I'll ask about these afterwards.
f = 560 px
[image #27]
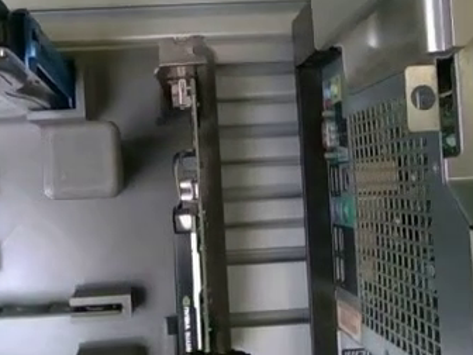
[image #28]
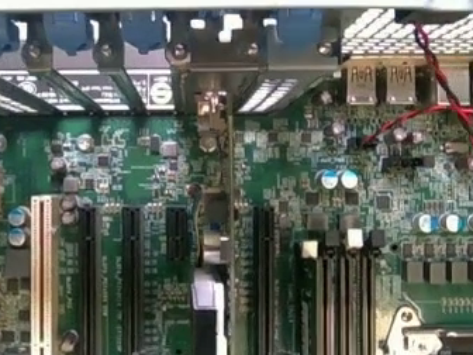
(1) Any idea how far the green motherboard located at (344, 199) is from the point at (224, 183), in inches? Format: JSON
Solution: {"result_in": 2.3}
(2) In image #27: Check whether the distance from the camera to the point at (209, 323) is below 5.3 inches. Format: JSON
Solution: {"result": false}
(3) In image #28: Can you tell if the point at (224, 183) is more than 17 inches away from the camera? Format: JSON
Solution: {"result": false}
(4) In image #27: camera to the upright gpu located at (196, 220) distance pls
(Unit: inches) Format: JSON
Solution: {"result_in": 10.8}
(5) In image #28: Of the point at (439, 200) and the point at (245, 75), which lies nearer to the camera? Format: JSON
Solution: {"result": "point at (245, 75)"}
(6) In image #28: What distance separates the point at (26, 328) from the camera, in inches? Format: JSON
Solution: {"result_in": 10.1}
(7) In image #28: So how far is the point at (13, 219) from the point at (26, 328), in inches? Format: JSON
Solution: {"result_in": 2.1}
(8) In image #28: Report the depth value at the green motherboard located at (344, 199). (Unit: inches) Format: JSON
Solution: {"result_in": 10.7}
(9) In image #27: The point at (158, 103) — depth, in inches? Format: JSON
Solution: {"result_in": 13.7}
